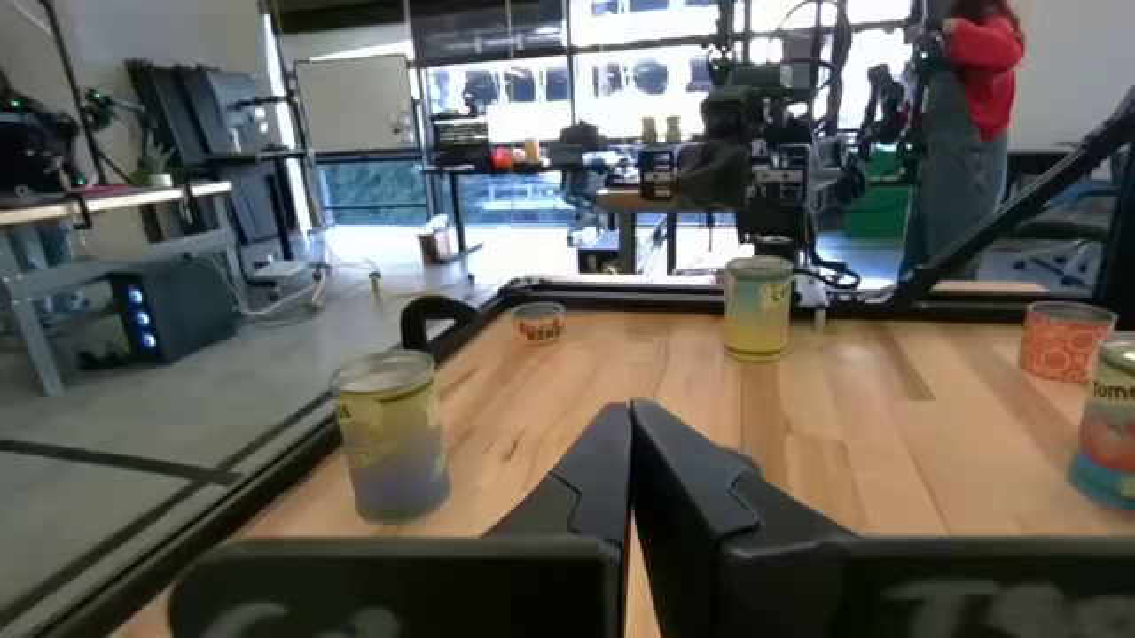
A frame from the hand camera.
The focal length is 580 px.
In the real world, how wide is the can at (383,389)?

63 millimeters

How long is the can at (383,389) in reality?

112 millimeters

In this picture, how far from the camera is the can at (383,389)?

358 millimeters

